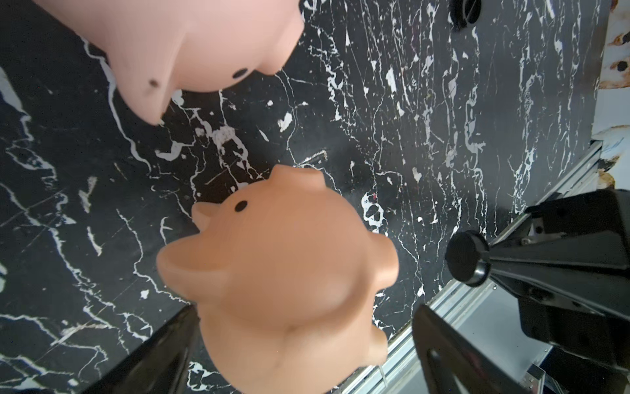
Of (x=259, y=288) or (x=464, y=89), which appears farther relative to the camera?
(x=464, y=89)

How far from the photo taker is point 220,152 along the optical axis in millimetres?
155

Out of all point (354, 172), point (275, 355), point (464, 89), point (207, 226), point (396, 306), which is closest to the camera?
point (275, 355)

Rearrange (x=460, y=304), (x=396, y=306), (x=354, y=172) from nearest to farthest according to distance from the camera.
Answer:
1. (x=354, y=172)
2. (x=396, y=306)
3. (x=460, y=304)

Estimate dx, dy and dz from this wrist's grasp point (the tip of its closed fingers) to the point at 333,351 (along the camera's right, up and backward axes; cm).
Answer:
(1.1, -1.5, -0.2)

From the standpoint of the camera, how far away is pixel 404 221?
25.6 centimetres

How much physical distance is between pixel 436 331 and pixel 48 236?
0.20 metres

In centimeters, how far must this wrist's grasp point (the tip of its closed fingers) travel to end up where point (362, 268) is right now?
3.3

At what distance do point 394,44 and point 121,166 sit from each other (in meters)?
0.23

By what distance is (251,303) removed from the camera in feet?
0.31

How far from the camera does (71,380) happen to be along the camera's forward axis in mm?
144

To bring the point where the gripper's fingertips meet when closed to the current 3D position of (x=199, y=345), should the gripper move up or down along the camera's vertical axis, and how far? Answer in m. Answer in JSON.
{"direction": "down", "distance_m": 0.065}

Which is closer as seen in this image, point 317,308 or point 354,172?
point 317,308

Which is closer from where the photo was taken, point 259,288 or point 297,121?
point 259,288

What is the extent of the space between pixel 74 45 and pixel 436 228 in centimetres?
35.6

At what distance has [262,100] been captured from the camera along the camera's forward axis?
160 millimetres

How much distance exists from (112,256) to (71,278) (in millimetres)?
22

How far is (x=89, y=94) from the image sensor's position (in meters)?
0.12

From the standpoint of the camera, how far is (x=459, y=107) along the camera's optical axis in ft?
0.84

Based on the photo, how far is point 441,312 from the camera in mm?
339

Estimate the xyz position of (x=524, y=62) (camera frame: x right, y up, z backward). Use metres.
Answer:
(0.293, 0.165, -0.296)

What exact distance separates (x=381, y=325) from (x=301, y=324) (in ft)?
0.77

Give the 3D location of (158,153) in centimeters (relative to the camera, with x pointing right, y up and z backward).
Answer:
(-9.4, 2.3, -13.9)

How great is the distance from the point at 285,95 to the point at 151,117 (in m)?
0.11

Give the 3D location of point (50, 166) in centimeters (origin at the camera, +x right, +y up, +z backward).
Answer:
(-14.0, 1.3, -11.9)

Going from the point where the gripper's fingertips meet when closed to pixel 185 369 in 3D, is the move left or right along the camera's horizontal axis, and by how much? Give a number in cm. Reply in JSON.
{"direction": "left", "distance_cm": 4.7}

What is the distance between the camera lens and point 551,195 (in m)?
0.43
